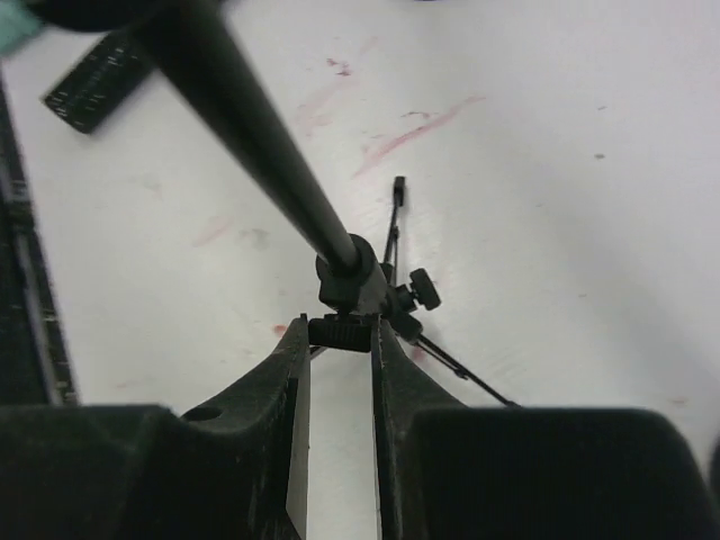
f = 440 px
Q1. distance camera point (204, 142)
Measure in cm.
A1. 35.7 cm

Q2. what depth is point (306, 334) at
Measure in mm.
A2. 126 mm

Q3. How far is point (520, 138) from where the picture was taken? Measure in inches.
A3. 12.3 in

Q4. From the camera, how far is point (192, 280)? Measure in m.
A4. 0.327 m

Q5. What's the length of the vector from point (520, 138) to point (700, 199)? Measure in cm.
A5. 12.0 cm

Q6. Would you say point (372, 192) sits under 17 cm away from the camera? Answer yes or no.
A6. no

